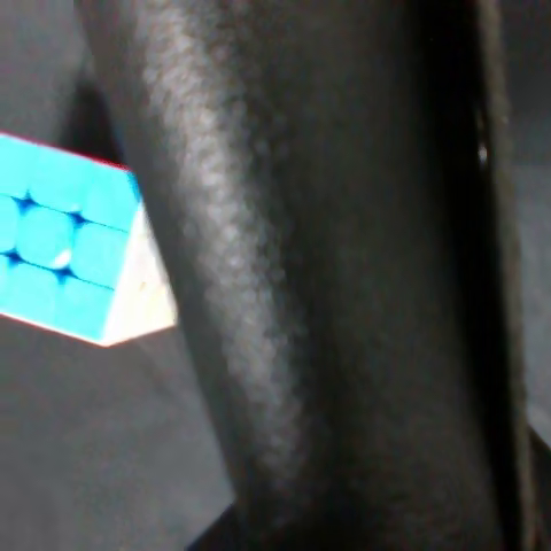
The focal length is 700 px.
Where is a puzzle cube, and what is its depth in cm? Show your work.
Position in the image: (83, 276)
Edge pixels: (87, 158), (87, 340)
Size in the image = 340 − 158 = 182 px
True size ≈ 5.6 cm
Distance from the camera = focal length × true size ÷ size in the image = 700 × 5.6 ÷ 182 = 21.5 cm
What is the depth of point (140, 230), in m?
0.22
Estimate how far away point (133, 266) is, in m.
0.22
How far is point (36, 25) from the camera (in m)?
0.28
